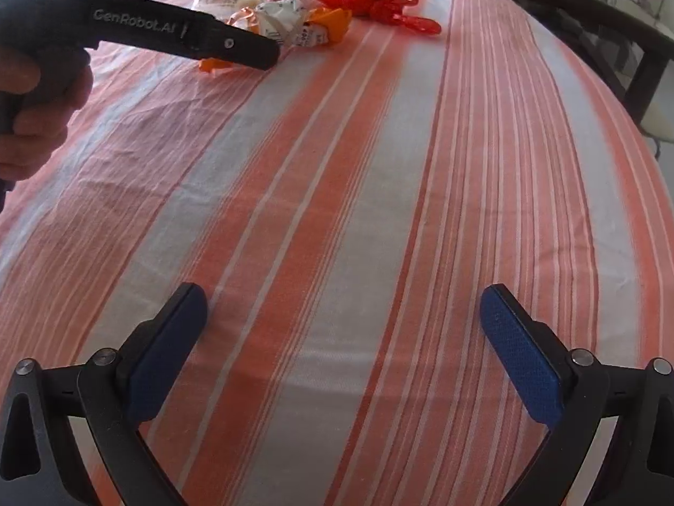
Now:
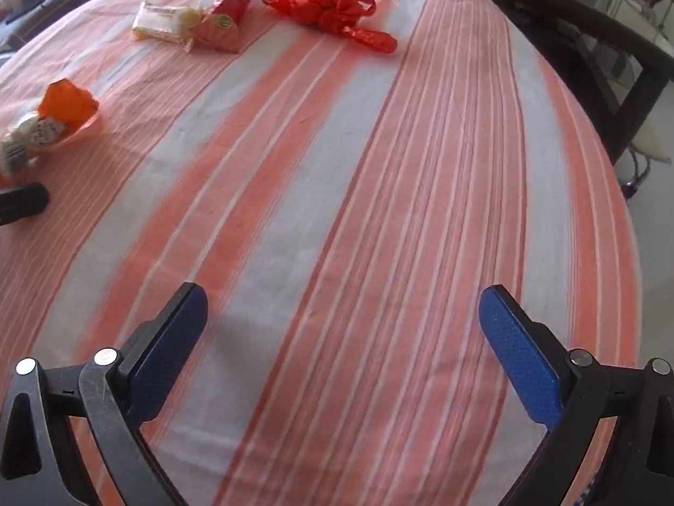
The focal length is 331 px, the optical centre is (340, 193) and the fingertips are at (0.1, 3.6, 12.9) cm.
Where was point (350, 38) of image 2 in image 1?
[400, 25]
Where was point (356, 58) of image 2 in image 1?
[407, 41]
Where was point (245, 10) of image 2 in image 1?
[298, 4]
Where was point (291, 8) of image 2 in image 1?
[343, 1]
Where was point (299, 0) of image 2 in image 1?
out of view
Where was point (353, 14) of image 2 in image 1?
[399, 3]
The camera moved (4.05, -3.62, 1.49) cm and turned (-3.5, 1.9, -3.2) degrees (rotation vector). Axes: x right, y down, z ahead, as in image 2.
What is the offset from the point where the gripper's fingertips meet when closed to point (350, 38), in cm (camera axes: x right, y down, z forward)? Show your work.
In image 1: (400, 25)
Lens distortion: too large to triangulate
Depth ≈ 22.5 cm
Right of the camera ≈ 0.7 cm
Down from the camera ≈ -11.4 cm
Offset = (right, down, depth) − fingertips = (0.7, -11.4, 22.5) − (0.1, 3.6, 12.9) = (0.6, -15.0, 9.6) cm
Is that point where the fingertips would close? no
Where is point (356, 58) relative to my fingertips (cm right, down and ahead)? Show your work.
In image 1: (407, 41)
Lens distortion: too large to triangulate
Depth ≈ 21.2 cm
Right of the camera ≈ 1.1 cm
Down from the camera ≈ -9.2 cm
Offset = (right, down, depth) − fingertips = (1.1, -9.2, 21.2) − (0.1, 3.6, 12.9) = (1.0, -12.8, 8.3) cm
Is that point where the fingertips would close? no
